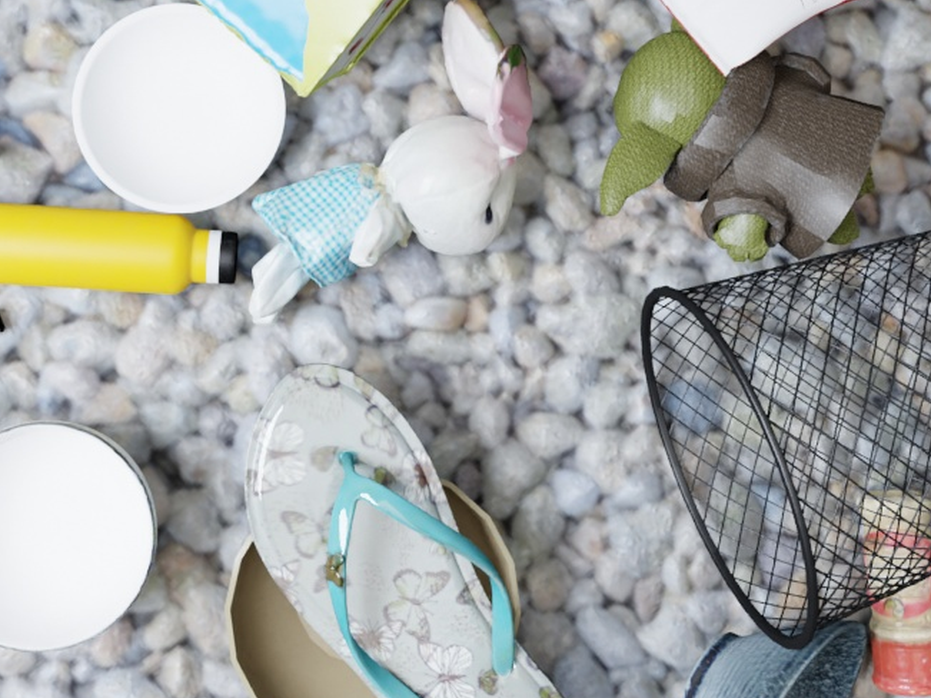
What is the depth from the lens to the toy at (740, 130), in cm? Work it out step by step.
Edges: (614, 121), (874, 182)
Actual span across the view ≈ 14.5 cm
Apparent span = √((874 - 614)² + (182 - 121)²) = 267 px
Focal length ≈ 1310 px
Distance from the camera = focal length × actual span / apparent span = 1310 × 14.5 / 267 = 71.1 cm
